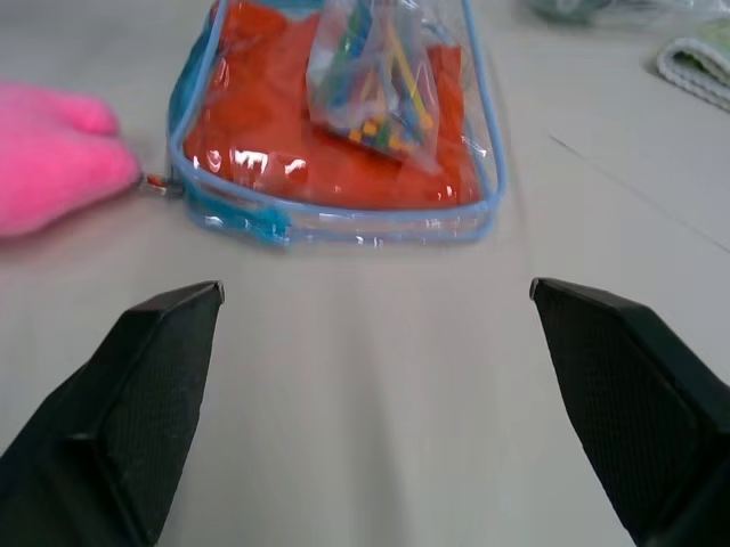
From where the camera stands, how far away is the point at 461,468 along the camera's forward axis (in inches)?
7.22

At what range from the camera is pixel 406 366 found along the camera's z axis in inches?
8.35

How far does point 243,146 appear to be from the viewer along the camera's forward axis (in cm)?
23.2

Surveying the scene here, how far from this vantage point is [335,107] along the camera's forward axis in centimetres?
24.0

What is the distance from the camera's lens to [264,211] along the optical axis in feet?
0.717

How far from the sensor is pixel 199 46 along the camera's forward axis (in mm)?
278

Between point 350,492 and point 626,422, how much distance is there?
0.440ft

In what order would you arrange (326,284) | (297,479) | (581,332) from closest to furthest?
(581,332)
(297,479)
(326,284)

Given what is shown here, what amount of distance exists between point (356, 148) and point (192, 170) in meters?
0.087

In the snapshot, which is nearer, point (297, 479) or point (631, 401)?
point (631, 401)

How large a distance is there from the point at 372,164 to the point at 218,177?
81 millimetres

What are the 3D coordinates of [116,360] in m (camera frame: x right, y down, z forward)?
(-0.034, 0.012, 0.063)

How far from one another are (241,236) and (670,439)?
0.721ft

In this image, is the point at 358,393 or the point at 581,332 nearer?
the point at 581,332

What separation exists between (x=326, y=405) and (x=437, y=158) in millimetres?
150

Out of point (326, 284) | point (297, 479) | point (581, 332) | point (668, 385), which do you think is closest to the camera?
point (668, 385)

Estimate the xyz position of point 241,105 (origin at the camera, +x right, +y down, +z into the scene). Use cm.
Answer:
(-6.6, -9.4, 25.1)

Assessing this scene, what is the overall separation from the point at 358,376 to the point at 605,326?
0.144m

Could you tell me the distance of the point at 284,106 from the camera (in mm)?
254

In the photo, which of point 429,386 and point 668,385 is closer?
point 668,385

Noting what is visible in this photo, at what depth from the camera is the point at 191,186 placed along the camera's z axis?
0.728 feet

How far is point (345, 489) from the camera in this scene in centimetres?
17.8

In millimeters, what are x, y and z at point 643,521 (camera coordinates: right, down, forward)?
(42, 37, 65)
